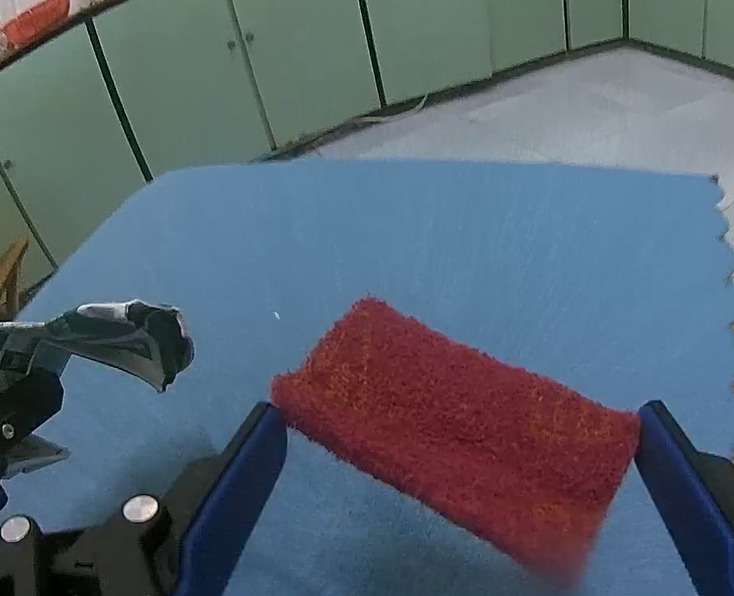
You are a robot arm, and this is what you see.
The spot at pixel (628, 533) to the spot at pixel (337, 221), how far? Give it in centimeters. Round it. Just about 27 cm.
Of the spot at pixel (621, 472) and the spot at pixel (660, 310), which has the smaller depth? The spot at pixel (621, 472), I think.
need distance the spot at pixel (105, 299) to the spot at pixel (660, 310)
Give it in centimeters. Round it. I get 40 cm.
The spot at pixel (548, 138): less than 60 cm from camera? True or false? false
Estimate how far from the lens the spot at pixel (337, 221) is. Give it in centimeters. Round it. It's roughly 35 cm from the lens.
